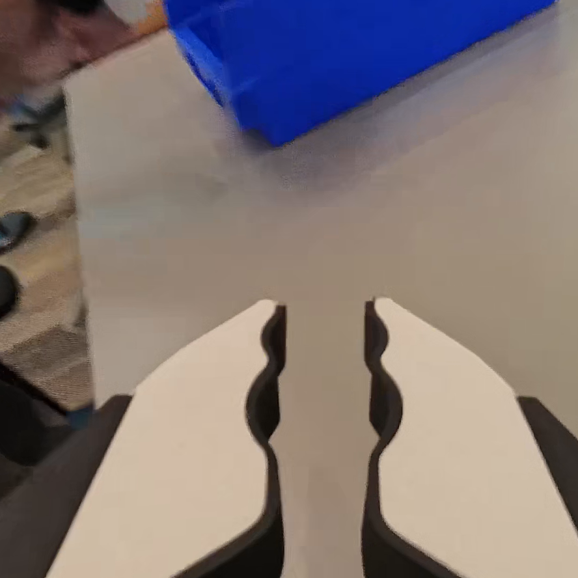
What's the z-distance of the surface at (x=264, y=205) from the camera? 38.2 centimetres
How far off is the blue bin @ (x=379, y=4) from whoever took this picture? 38.5 centimetres
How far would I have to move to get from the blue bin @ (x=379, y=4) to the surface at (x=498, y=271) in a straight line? 22.5 centimetres
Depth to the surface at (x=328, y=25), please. 38.0 centimetres
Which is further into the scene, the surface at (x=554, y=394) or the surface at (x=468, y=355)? The surface at (x=554, y=394)
